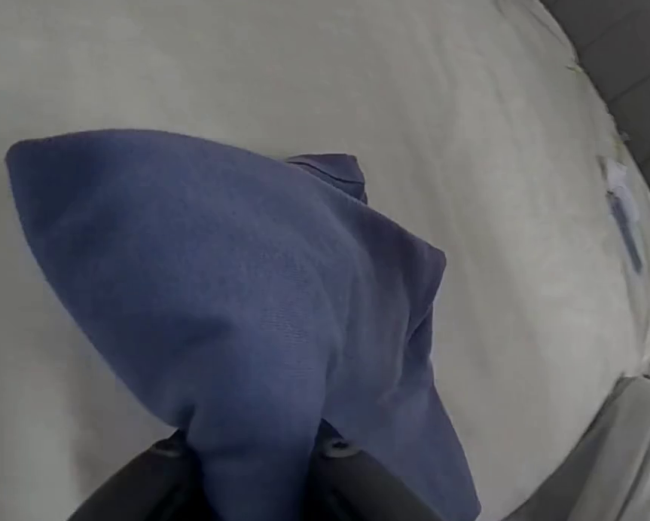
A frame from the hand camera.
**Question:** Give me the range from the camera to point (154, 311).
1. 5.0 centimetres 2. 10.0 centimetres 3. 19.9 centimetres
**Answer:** 2

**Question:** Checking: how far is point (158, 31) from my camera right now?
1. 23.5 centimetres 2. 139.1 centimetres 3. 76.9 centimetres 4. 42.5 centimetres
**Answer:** 1

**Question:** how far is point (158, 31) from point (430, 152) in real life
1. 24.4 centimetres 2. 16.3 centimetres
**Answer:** 1

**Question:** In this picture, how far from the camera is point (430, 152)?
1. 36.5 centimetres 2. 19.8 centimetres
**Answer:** 1

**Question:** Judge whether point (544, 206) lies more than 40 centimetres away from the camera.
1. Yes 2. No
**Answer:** 1

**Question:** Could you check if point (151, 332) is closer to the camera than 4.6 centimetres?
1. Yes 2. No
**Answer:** 2

